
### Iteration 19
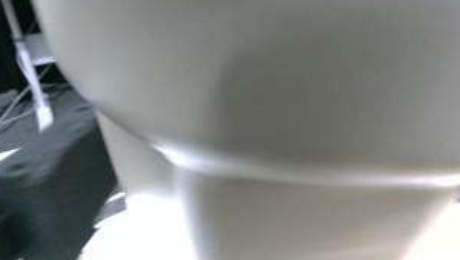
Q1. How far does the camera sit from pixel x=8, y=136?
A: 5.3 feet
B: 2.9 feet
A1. A

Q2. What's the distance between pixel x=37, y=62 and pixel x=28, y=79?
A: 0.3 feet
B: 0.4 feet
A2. A

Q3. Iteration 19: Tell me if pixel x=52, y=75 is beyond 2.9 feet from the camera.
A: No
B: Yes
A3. B

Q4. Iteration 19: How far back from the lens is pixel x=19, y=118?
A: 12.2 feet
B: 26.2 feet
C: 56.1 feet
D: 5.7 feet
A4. D


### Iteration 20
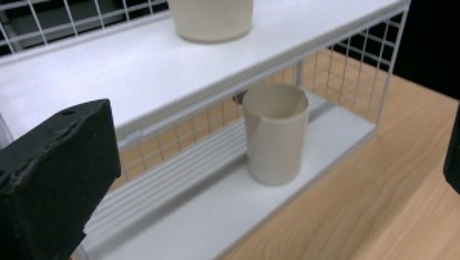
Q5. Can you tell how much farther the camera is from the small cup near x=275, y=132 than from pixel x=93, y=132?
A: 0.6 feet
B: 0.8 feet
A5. B


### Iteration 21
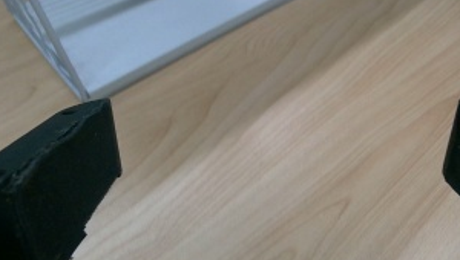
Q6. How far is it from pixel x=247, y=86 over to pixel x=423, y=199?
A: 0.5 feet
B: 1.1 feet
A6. A

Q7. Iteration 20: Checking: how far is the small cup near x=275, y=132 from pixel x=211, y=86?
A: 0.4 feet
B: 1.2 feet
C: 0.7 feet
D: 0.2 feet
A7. A

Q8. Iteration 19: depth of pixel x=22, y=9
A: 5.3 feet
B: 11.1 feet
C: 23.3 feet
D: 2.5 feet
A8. A

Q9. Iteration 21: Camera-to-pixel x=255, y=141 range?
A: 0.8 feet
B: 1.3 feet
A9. A

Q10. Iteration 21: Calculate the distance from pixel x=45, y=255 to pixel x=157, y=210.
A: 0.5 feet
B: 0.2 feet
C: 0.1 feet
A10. A

